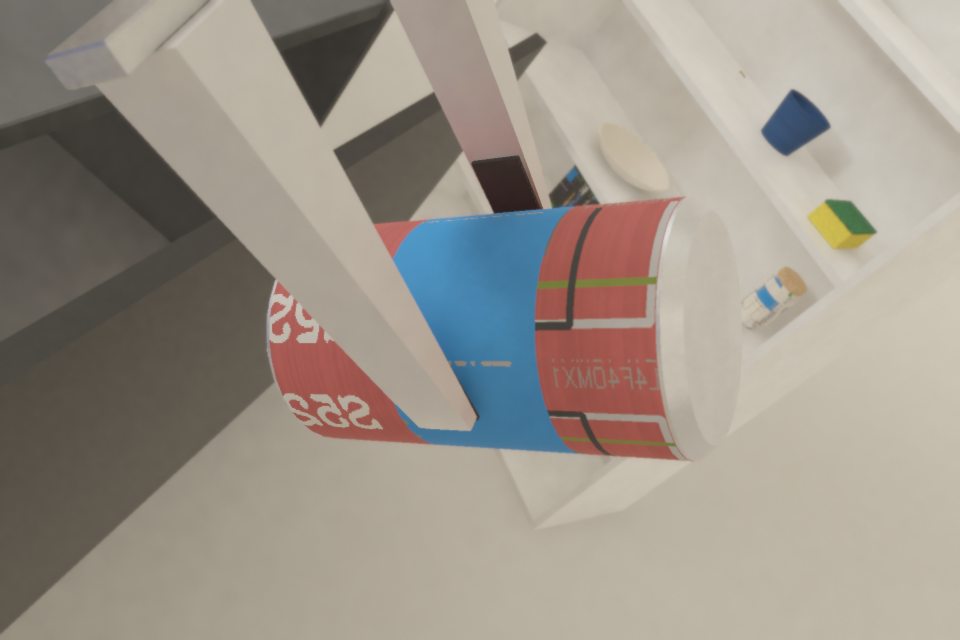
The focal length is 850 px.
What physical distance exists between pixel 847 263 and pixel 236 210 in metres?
1.243

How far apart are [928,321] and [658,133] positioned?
278.9cm

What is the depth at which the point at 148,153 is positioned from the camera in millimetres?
1455

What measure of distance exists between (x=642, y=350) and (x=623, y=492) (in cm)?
153.3

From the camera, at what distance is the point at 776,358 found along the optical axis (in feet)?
4.341

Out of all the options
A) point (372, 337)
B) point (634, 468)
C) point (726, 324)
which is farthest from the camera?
point (634, 468)

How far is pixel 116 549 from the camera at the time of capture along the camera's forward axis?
3.736 ft

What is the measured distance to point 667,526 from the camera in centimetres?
186.0

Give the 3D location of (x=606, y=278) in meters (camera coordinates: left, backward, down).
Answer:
(-0.029, -0.194, -0.009)

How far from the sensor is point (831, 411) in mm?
2715

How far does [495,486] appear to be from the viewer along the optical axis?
1628 millimetres

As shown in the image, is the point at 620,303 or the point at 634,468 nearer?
the point at 620,303

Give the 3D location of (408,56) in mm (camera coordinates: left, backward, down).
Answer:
(212, -2527, -780)

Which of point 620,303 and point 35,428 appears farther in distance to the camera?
point 35,428

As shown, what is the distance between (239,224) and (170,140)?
0.022 meters

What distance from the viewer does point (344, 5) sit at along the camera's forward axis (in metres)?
1.095

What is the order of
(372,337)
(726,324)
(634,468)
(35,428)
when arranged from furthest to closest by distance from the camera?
(634,468), (35,428), (726,324), (372,337)

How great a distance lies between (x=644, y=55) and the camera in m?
1.783

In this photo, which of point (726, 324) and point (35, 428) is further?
point (35, 428)

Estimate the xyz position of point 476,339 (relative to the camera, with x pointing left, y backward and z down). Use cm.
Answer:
(0.1, -20.8, 0.5)

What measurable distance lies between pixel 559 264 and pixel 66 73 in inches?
4.37

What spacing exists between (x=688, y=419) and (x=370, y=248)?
0.081 metres

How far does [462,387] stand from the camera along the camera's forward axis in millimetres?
209
